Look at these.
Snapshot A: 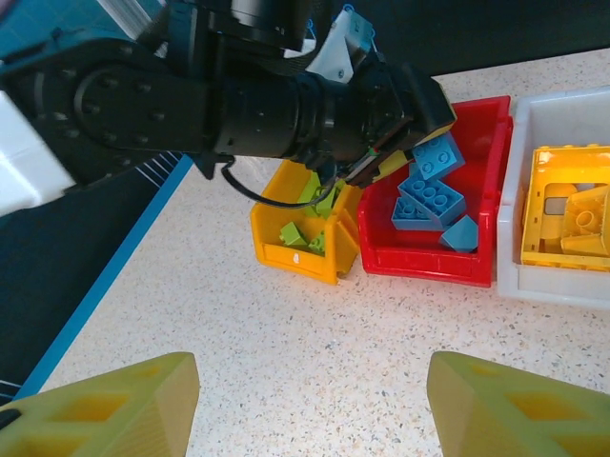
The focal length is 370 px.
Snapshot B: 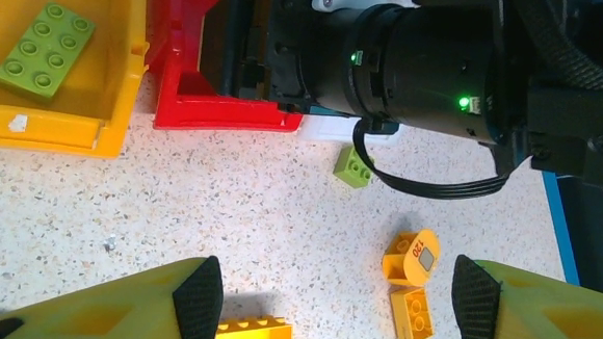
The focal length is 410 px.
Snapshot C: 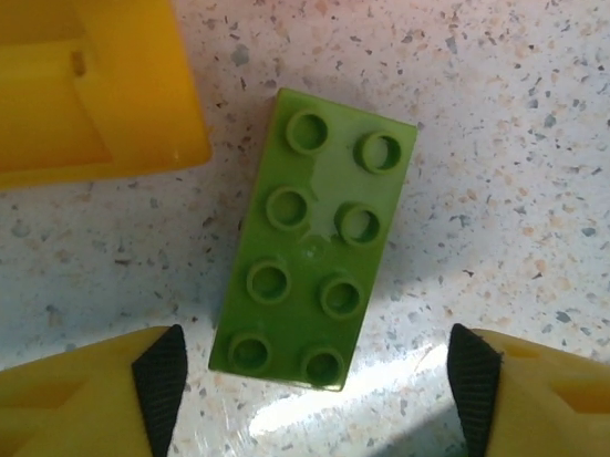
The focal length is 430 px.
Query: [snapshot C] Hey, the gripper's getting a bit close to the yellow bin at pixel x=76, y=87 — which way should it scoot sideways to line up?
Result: Left
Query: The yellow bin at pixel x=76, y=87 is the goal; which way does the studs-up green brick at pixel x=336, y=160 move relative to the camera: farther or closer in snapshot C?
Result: Closer
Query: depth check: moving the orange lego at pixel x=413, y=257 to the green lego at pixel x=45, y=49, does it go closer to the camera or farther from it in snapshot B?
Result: Closer
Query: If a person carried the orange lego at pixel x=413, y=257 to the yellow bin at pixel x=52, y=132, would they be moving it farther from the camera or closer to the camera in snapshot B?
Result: Closer
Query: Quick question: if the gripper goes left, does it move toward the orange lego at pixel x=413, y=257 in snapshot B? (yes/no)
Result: No
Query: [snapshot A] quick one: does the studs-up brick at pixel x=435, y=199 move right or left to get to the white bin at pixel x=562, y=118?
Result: Right
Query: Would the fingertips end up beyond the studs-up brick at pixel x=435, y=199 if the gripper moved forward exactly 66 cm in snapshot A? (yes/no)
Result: Yes
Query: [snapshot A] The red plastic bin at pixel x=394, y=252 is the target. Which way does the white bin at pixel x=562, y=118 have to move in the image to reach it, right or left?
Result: Left
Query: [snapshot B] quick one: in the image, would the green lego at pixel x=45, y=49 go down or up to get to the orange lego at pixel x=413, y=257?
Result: Down
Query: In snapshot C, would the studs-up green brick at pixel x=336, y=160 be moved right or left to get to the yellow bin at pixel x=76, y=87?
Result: Left
